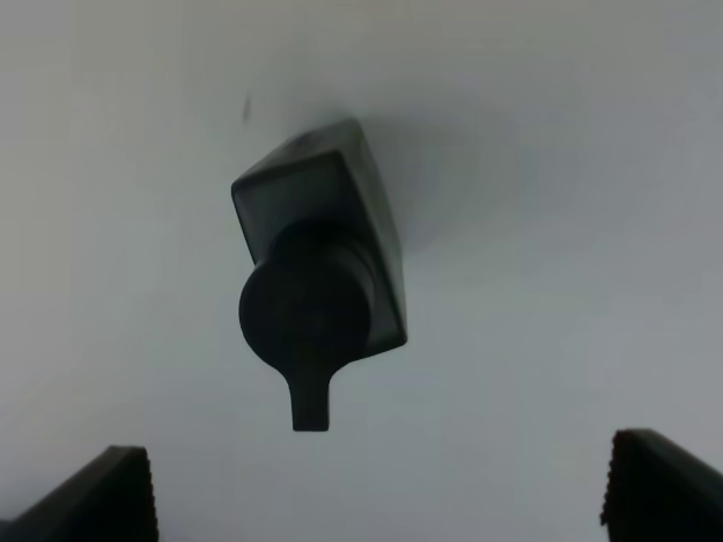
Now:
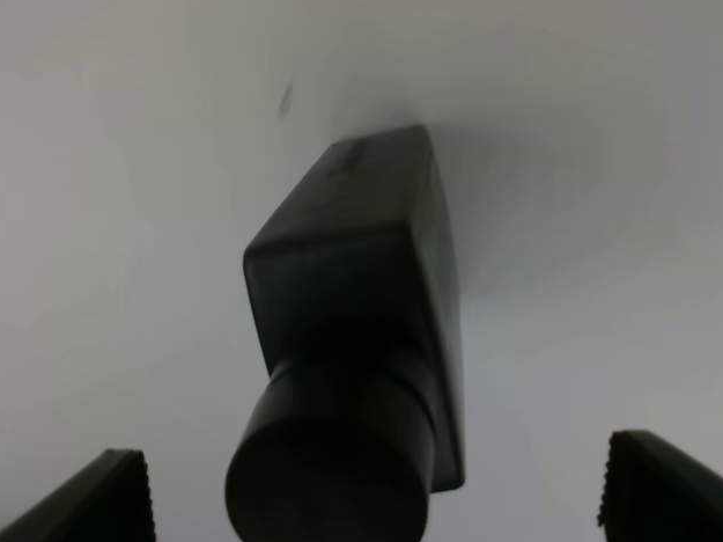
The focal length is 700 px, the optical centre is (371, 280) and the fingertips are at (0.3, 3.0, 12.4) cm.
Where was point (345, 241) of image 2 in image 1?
[300, 168]
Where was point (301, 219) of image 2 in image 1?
[268, 163]
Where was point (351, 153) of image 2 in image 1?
[300, 138]
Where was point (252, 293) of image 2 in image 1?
[241, 215]
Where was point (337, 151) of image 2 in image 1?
[290, 139]
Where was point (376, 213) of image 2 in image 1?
[319, 151]
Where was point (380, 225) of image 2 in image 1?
[322, 154]
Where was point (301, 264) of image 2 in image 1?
[272, 190]
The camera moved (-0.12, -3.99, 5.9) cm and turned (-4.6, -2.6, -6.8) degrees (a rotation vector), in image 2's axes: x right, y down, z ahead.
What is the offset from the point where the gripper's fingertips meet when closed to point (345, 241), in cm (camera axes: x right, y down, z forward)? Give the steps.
Match in image 1: (300, 168)
Lens distortion: small
With the camera's turn undone = (300, 168) rotated by (4.6, 2.6, 6.8) degrees = (348, 104)
Parallax in y = 104 − 241 = -137 px
Pixels from centre = 104 − 280 = -176 px
Depth = (focal length × move down − pixels from centre × move ahead) / parallax = (700 × (-3.99) − (-176) × 5.9) / (-137) = (-2793 − (-1038.4)) / (-137) = -1754.6 / (-137) = 12.8 cm
Right of the camera = (x − centre x) × depth / focal length = (345 − 371) × 12.8 / 700 = -0.5 cm
Down from the camera = (y − centre y) × depth / focal length = (241 − 280) × 12.8 / 700 = -0.7 cm
From the fingertips = (right, down, depth) − fingertips = (-0.5, -0.7, 12.8) − (0.3, 3.0, 12.4) = (-0.8, -3.7, 0.4) cm
Would closing now pinch that exact spot? no
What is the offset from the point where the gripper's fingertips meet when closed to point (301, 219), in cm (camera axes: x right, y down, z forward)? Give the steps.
Match in image 1: (268, 163)
Lens distortion: small
With the camera's turn undone = (268, 163) rotated by (4.6, 2.6, 6.8) degrees = (317, 95)
Parallax in y = 95 − 219 = -124 px
Pixels from centre = 95 − 280 = -185 px
Depth = (focal length × move down − pixels from centre × move ahead) / parallax = (700 × (-3.99) − (-185) × 5.9) / (-124) = (-2793 − (-1091.5)) / (-124) = -1701.5 / (-124) = 13.7 cm
Right of the camera = (x − centre x) × depth / focal length = (301 − 371) × 13.7 / 700 = -1.4 cm
Down from the camera = (y − centre y) × depth / focal length = (219 − 280) × 13.7 / 700 = -1.2 cm
From the fingertips = (right, down, depth) − fingertips = (-1.4, -1.2, 13.7) − (0.3, 3.0, 12.4) = (-1.7, -4.2, 1.3) cm
Would closing now pinch that exact spot? no
